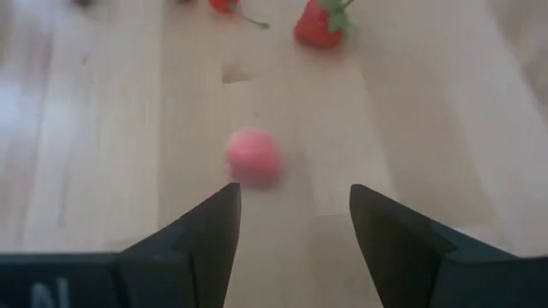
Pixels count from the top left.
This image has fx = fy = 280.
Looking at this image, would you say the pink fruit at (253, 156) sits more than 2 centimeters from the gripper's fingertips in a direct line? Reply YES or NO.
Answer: YES
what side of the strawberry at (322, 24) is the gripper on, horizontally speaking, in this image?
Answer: left
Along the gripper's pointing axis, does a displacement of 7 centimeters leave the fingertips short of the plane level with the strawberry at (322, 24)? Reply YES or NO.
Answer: YES
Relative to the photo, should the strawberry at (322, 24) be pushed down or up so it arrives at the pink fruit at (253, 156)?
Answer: down
